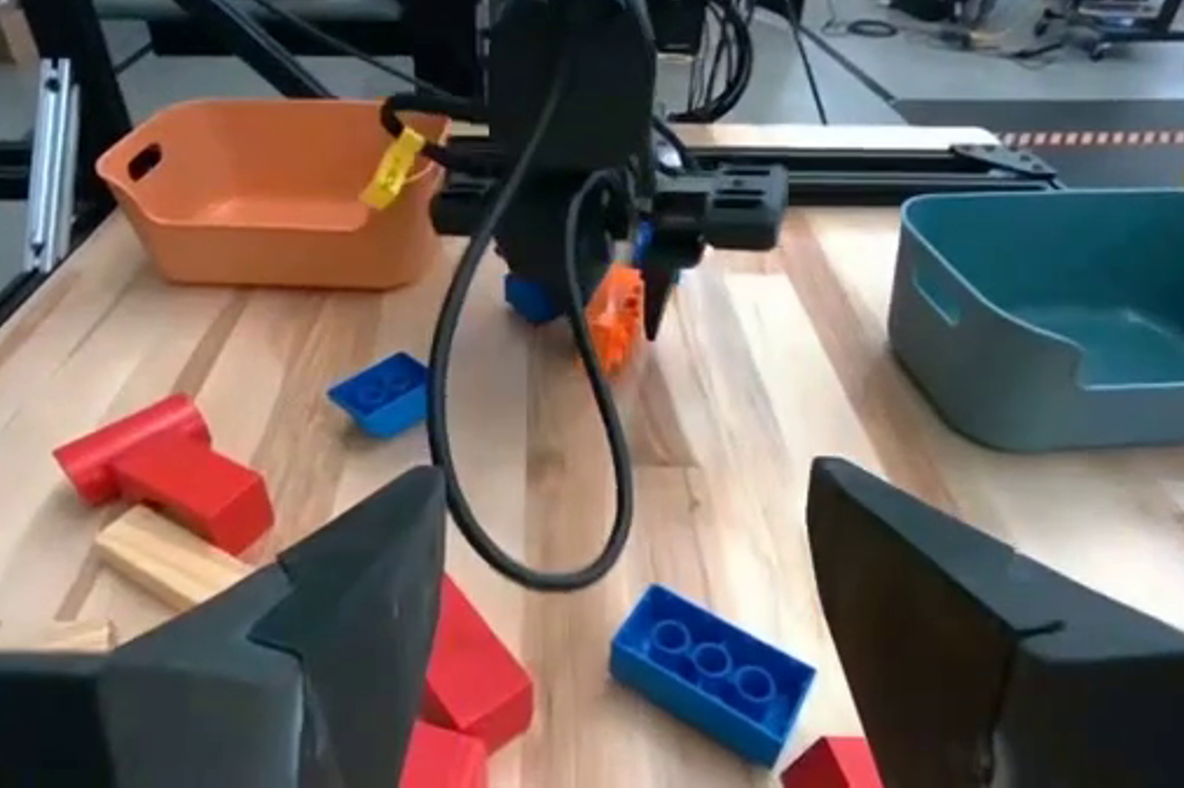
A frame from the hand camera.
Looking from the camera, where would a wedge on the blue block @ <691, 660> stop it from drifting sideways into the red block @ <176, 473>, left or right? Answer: left
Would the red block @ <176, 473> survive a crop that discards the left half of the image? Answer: no
